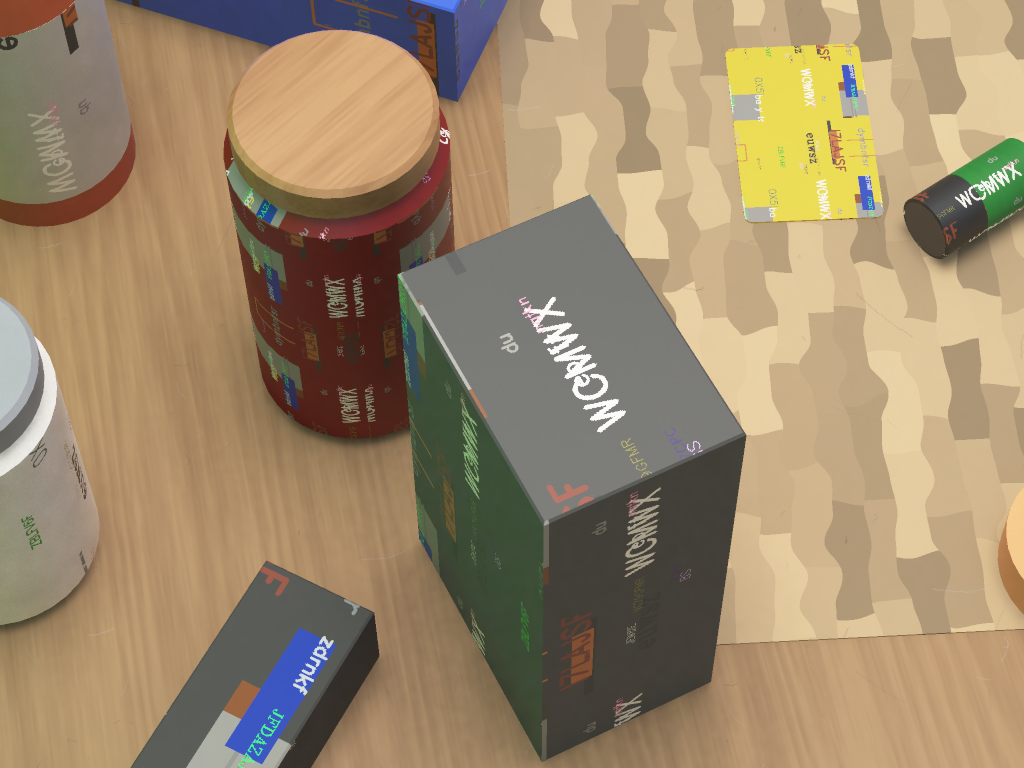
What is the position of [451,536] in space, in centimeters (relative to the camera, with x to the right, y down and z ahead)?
(-2.0, 5.1, 83.2)

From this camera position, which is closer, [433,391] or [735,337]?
[433,391]

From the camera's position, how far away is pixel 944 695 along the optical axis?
858 mm

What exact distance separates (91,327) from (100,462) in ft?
0.195

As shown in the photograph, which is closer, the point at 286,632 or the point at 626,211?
the point at 286,632

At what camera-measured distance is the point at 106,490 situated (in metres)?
0.903

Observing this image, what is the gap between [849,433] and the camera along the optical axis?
2.993 ft

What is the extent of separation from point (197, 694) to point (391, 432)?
135mm

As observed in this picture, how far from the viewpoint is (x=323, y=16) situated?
0.979 meters

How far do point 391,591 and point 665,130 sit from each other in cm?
22.8

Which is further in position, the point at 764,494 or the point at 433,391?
the point at 764,494

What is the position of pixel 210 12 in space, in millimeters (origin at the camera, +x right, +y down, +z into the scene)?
(-122, -150, 1005)

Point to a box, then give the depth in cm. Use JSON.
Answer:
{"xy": [569, 472], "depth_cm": 71.0}

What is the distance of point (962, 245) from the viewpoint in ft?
3.094

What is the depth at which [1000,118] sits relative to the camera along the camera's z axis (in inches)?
38.89

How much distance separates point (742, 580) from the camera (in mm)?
881

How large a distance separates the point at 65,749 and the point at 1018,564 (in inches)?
13.13

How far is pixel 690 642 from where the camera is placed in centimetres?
82.2

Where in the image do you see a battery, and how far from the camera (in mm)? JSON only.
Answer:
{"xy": [968, 200], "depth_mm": 936}
